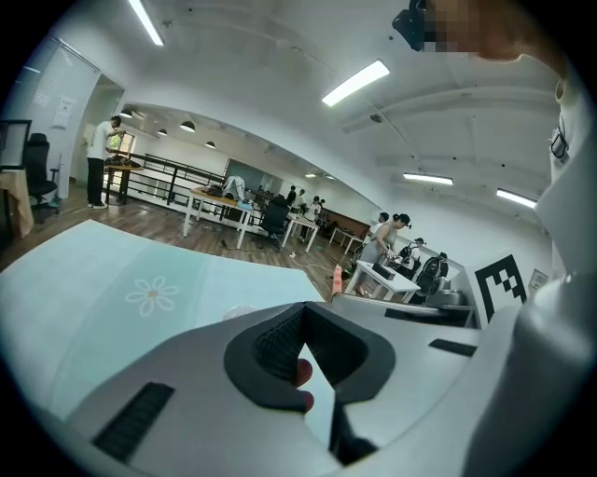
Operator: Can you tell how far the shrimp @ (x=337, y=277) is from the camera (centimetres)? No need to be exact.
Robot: 17 centimetres
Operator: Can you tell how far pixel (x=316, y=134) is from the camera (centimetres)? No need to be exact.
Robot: 300 centimetres
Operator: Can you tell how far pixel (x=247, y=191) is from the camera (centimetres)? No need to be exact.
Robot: 259 centimetres
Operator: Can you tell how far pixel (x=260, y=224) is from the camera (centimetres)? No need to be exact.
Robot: 277 centimetres
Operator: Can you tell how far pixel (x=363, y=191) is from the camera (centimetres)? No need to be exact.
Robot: 405 centimetres
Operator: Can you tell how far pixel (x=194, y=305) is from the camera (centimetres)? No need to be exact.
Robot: 33 centimetres
